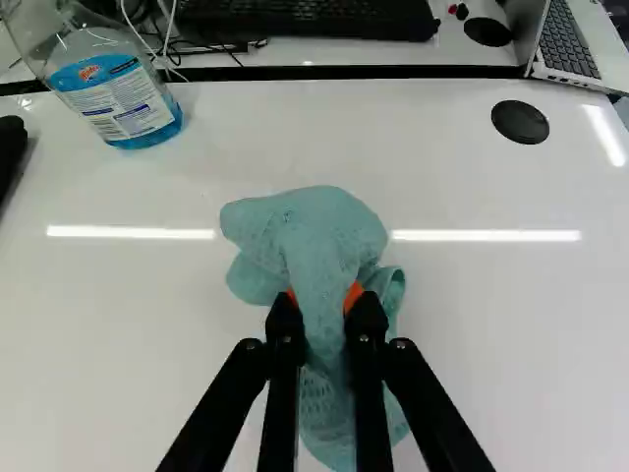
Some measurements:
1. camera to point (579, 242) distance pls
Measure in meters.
0.290 m
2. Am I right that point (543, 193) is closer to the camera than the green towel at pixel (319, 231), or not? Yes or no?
no
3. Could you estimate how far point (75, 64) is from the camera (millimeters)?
228 mm
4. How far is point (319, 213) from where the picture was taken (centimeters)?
13.2 cm
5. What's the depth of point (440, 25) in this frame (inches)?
16.8 in
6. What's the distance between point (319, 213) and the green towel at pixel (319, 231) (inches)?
0.5 in
